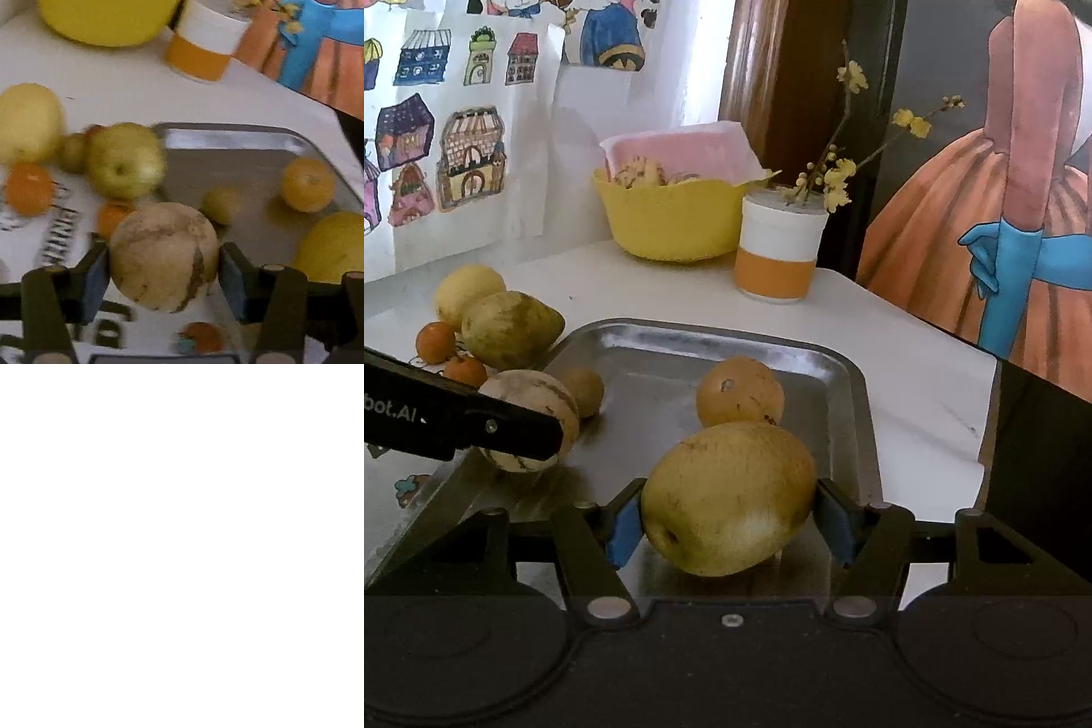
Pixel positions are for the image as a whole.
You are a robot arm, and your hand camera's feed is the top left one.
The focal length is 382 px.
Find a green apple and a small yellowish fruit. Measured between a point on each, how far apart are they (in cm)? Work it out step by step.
Green apple: pixel (125, 163), depth ≈ 22.5 cm
Small yellowish fruit: pixel (220, 205), depth ≈ 26.6 cm
Difference in the image plane ≈ 6.9 cm
Depth difference = 26.6 - 22.5 = 4.1 cm
Straight-line distance = sqrt(difference in the image plane^2 + depth difference^2) = sqrt(6.9^2 + 4.1^2) = 8.0 cm
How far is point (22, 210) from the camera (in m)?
0.212
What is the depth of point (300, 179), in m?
0.300
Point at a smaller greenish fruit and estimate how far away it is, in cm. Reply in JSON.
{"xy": [72, 153], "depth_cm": 25.1}
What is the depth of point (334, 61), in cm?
77.8
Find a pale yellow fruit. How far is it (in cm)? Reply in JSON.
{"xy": [22, 123], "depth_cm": 22.2}
